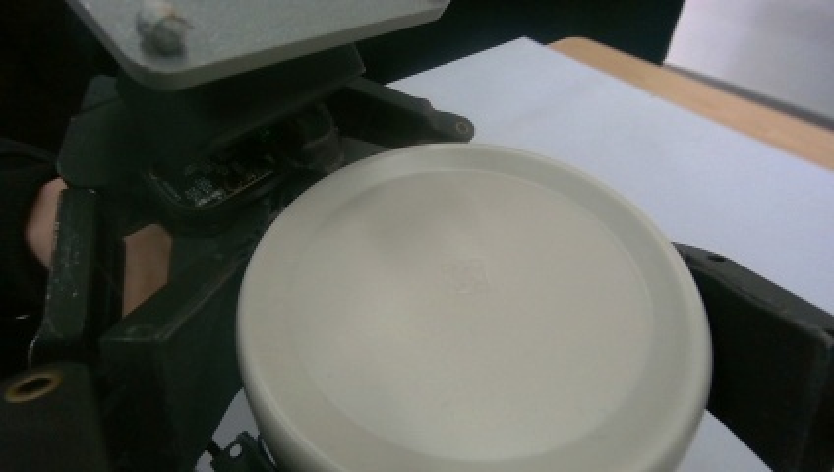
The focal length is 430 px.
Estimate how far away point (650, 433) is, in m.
0.06
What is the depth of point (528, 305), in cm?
7.1
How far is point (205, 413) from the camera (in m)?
0.07
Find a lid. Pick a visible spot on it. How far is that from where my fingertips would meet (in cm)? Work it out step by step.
Where the fingertips would meet: at (450, 260), depth ~ 11.2 cm
Lid: at (473, 333), depth ~ 6.8 cm
Forward = object depth - fingertip depth = 6.8 - 11.2 = -4.4 cm
Right of the fingertips ~ 0.0 cm
Down from the fingertips ~ 0.9 cm
Distance = sqrt(forward**2 + right**2 + down**2) = sqrt((-4.4)**2 + 0.0**2 + 0.9**2) = 4.5 cm
